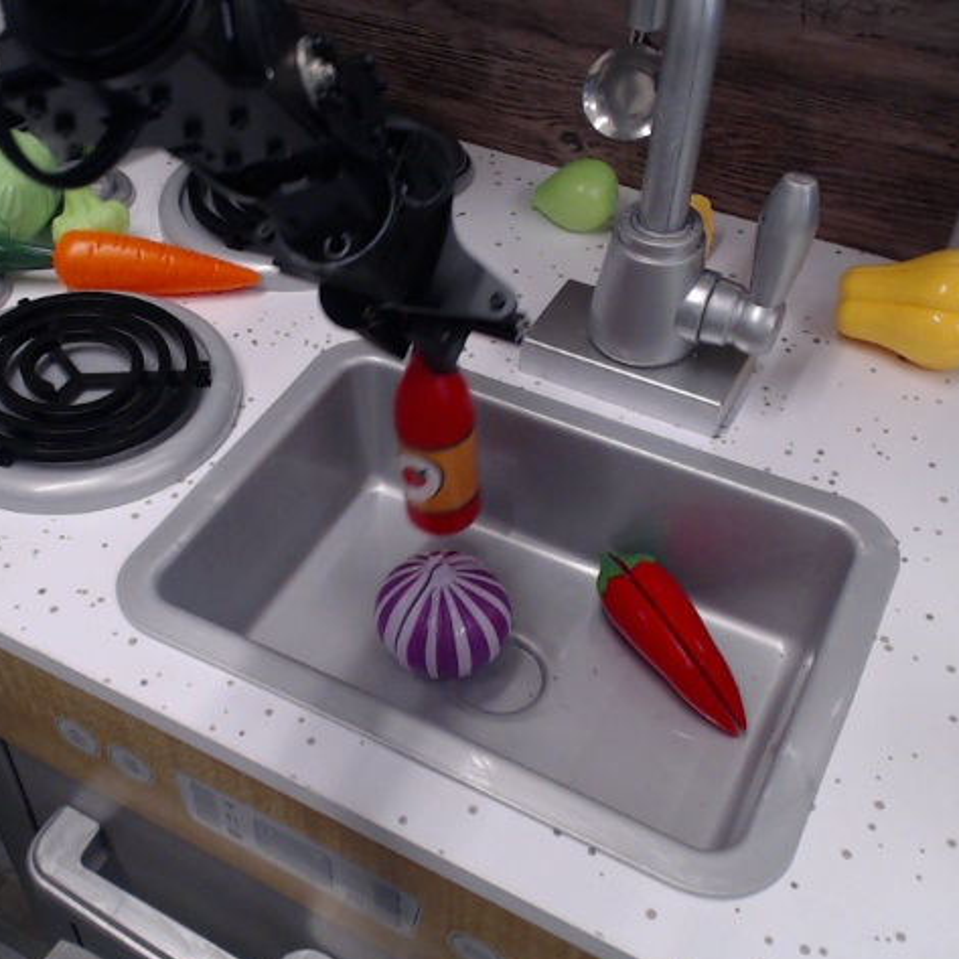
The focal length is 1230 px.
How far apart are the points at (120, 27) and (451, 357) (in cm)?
22.6
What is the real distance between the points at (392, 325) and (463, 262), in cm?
7.1
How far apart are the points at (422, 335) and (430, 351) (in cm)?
1.6
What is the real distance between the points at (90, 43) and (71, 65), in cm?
0.8
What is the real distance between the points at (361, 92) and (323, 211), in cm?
3.6
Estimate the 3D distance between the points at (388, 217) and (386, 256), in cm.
2.1
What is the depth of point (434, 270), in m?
0.417
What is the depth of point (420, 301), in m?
0.416
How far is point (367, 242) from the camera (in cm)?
37.5
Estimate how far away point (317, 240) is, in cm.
37.9
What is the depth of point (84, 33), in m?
0.242
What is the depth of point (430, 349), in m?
0.443
